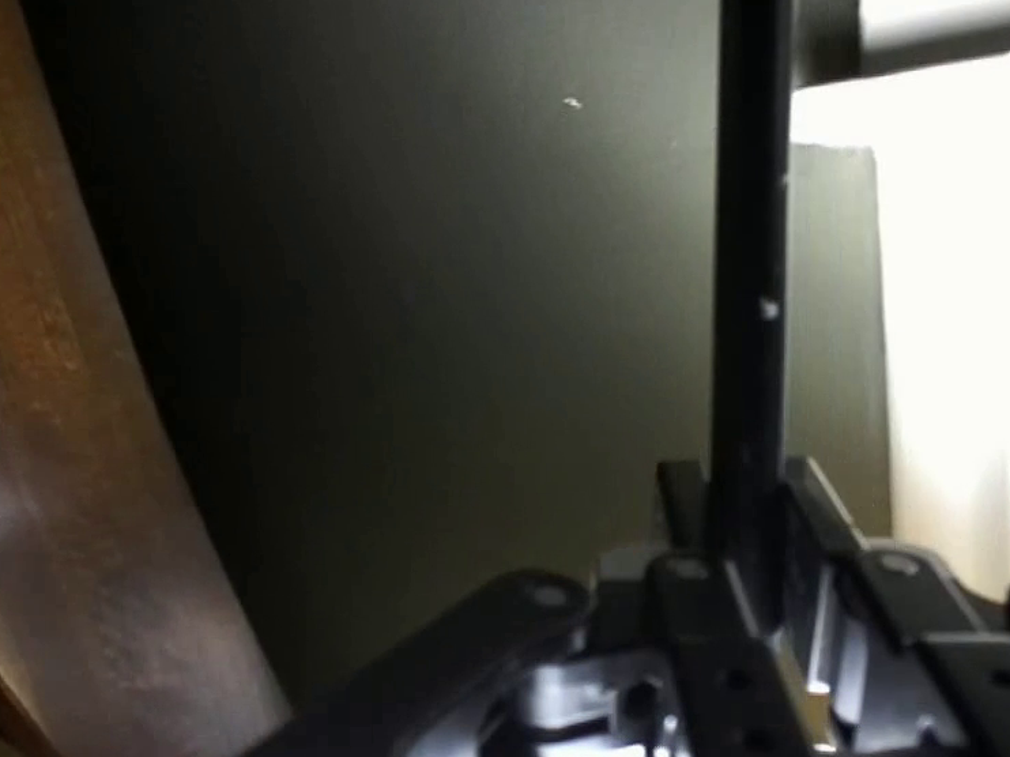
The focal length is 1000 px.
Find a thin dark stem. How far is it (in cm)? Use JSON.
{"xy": [754, 232], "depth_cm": 14.5}
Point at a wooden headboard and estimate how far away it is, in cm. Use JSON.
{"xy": [17, 368], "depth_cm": 34.2}
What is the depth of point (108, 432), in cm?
36.9
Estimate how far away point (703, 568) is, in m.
0.126
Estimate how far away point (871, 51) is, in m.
0.361
